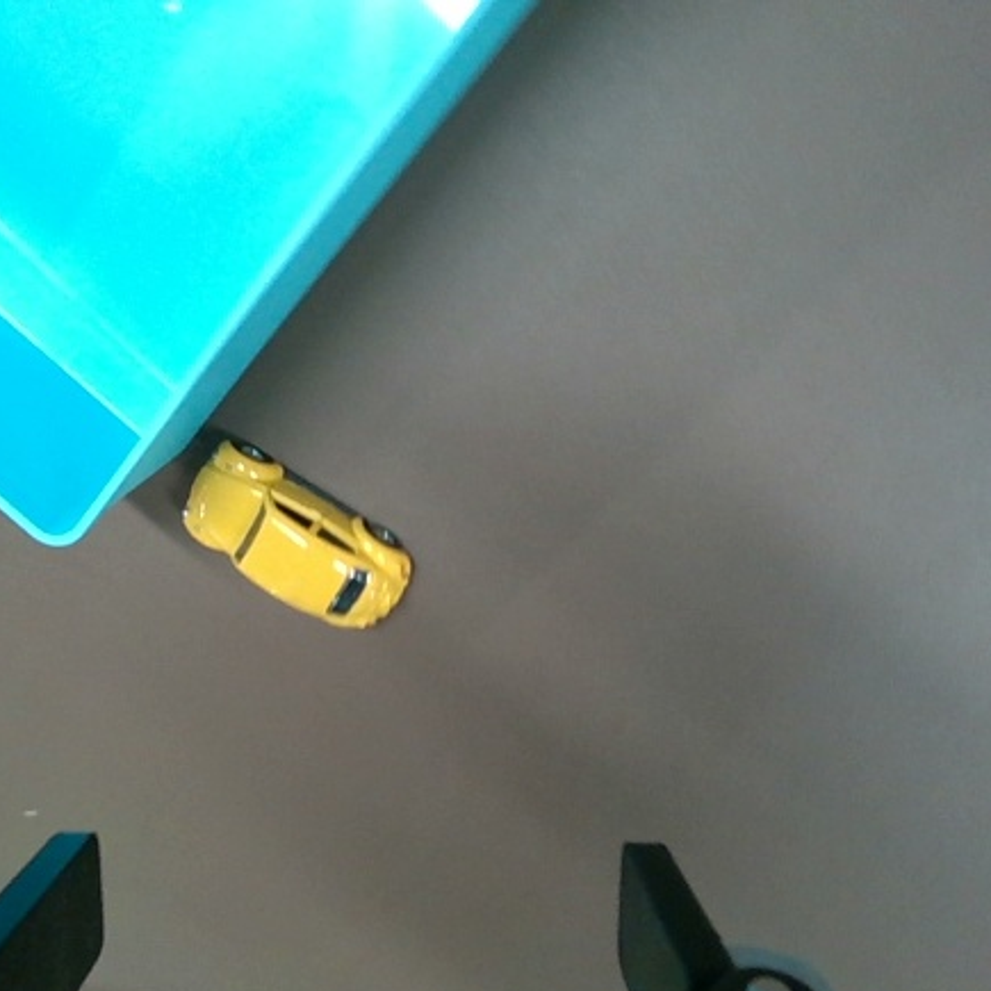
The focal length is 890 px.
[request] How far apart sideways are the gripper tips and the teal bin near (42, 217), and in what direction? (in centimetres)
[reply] Should be 15.5 cm to the left.
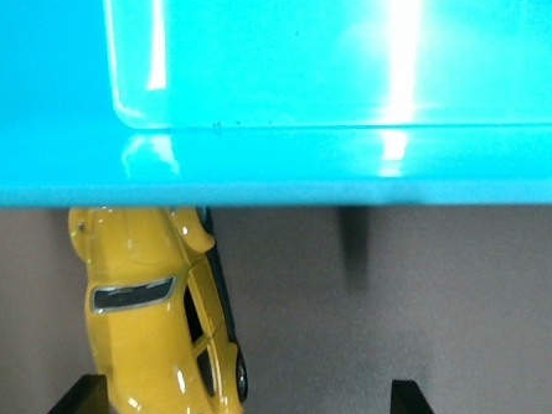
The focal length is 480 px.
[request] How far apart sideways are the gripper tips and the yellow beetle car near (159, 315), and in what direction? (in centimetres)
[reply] Should be 3.1 cm to the left.
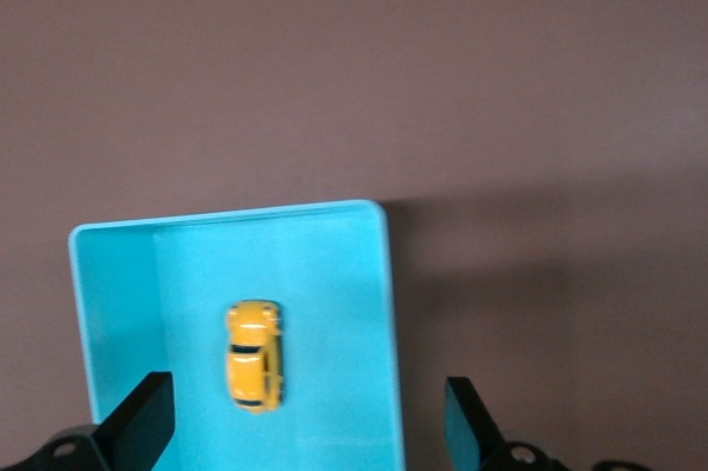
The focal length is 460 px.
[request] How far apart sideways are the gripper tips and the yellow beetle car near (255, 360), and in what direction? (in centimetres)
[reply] Should be 6.4 cm to the left.
